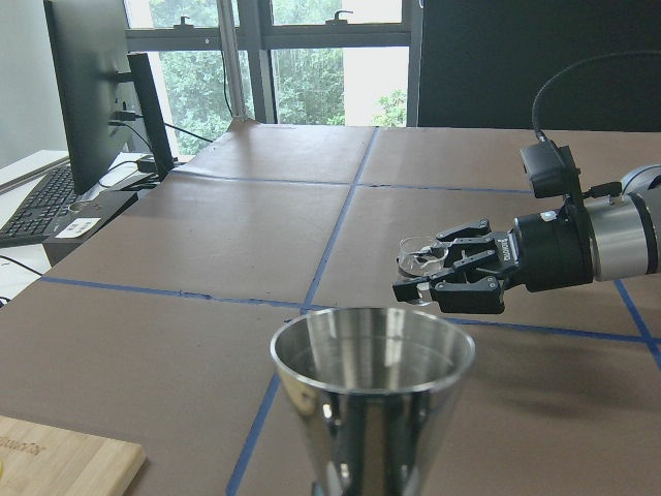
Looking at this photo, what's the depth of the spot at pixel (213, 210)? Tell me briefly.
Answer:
876 millimetres.
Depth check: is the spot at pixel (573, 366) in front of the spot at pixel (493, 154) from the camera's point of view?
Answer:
Yes
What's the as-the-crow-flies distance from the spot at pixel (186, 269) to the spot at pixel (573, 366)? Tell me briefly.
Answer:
518 millimetres or so.
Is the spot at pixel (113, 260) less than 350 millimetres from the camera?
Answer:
No
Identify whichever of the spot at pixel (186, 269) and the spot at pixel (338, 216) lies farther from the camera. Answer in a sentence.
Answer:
The spot at pixel (338, 216) is the more distant one.
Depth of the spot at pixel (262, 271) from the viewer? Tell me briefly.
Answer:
Roughly 693 millimetres from the viewpoint.
